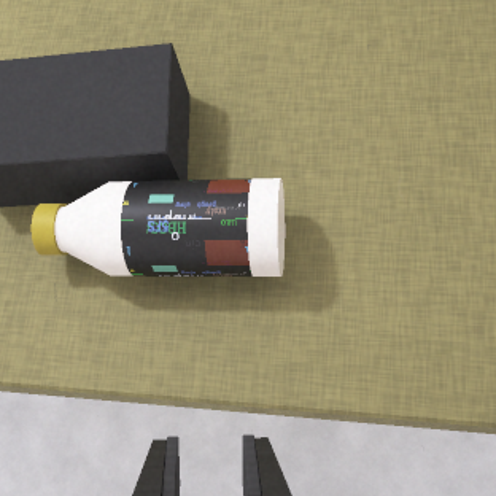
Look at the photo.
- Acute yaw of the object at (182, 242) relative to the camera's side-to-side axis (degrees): 3 deg
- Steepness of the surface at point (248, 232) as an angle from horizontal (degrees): 29 deg
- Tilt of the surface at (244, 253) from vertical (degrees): 37 deg
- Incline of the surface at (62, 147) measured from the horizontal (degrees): 0 deg
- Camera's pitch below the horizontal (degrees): 67 deg
